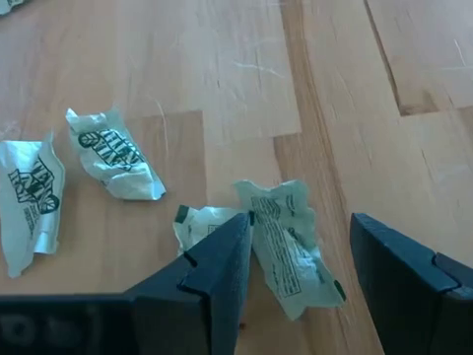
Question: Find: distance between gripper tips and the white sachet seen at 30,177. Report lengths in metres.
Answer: About 0.119 metres.

